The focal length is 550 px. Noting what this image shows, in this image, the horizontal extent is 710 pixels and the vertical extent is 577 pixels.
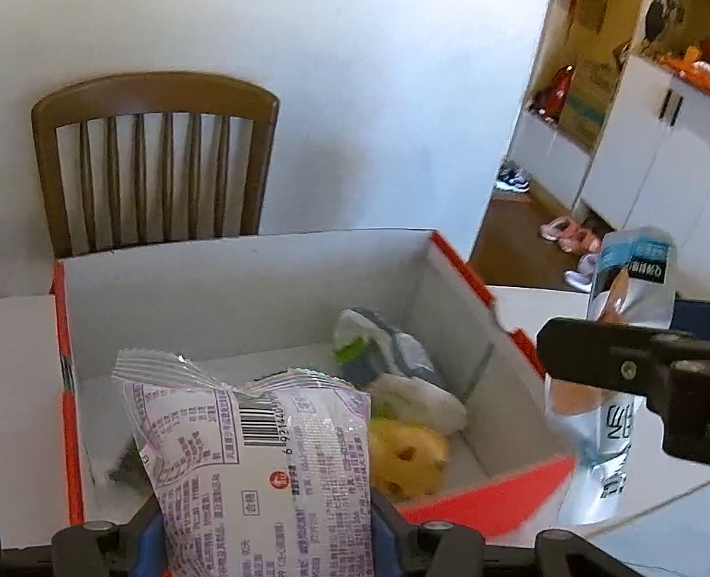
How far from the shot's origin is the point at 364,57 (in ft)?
3.393

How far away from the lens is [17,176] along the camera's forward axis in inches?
36.01

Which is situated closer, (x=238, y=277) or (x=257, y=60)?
(x=238, y=277)

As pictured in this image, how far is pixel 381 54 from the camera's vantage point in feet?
3.414

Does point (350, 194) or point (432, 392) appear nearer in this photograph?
point (432, 392)

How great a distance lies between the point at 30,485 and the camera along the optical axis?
0.286 m

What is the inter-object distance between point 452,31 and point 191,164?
60.8 cm

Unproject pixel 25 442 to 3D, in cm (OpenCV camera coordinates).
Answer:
(-22.1, 10.0, 30.9)

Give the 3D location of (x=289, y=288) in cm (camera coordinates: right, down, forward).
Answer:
(-4.7, 0.0, 39.7)

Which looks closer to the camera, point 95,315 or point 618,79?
point 95,315

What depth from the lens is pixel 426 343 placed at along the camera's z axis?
44.3 centimetres

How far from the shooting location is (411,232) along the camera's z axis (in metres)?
0.414

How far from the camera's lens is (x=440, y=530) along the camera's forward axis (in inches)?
3.83

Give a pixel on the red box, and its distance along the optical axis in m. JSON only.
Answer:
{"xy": [485, 511], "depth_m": 0.272}

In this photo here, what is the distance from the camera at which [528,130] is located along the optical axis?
2856 mm

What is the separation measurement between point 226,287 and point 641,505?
0.378 meters

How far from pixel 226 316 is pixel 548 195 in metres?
2.675

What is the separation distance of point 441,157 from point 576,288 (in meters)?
1.192

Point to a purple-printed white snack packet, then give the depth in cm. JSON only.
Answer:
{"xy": [263, 503], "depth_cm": 11.6}
